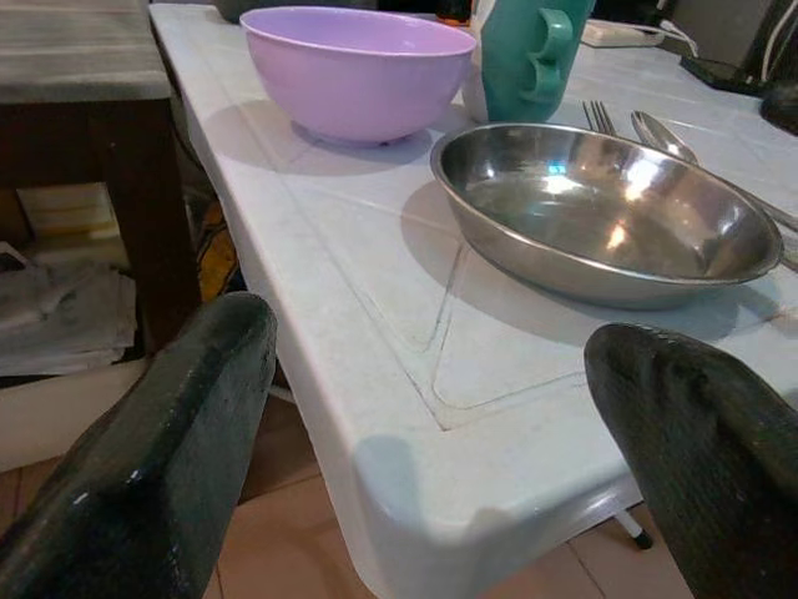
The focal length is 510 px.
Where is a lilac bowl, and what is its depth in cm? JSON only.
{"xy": [358, 75], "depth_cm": 26.2}
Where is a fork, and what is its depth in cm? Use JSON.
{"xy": [589, 106], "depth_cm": 46.3}
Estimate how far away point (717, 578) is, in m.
0.066
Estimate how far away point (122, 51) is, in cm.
43.7
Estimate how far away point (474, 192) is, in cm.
27.1
